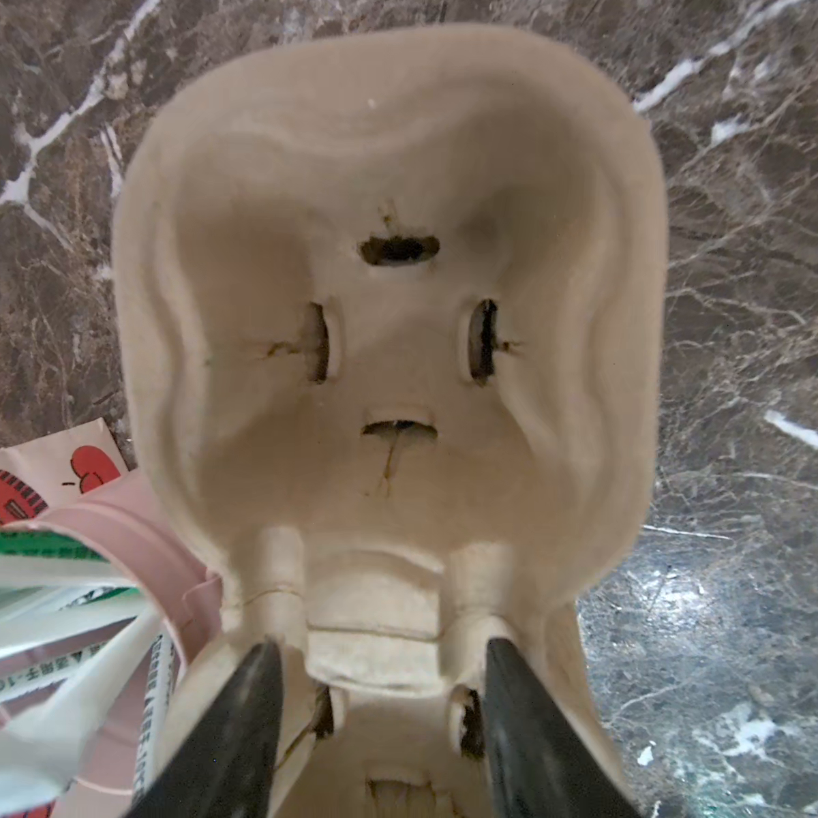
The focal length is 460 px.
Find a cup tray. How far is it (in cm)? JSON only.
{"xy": [387, 283], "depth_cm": 12.5}
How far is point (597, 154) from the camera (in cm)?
7.6
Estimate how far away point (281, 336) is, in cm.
12.0
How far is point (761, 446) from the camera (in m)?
0.186
